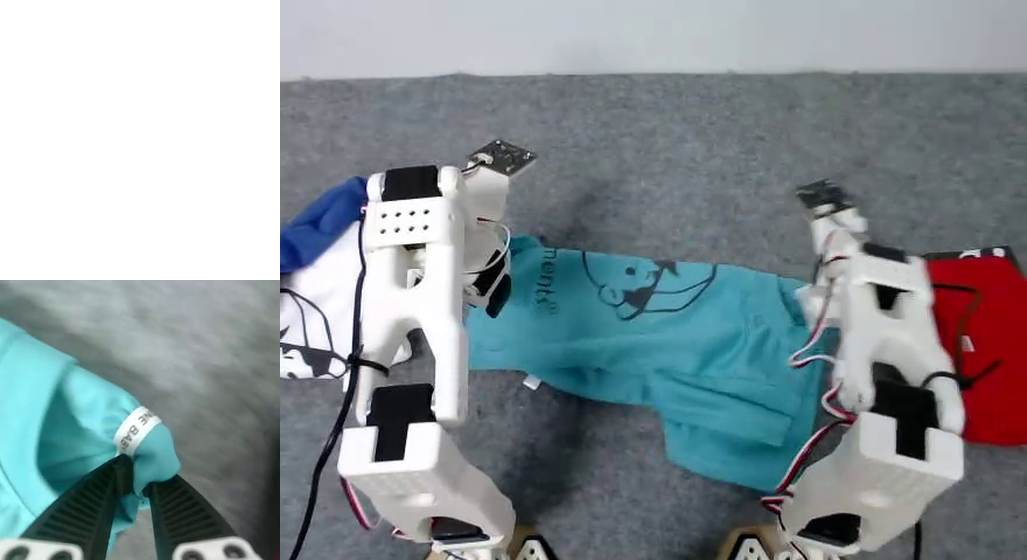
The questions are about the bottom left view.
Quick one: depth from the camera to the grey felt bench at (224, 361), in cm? 11.5 centimeters
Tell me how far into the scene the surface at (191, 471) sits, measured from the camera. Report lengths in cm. 12.9 centimeters
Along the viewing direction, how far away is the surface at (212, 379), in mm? 117 millimeters
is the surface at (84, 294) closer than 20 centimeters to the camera Yes
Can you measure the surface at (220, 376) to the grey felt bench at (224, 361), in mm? 6 millimeters
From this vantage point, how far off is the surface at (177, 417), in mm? 121 millimeters
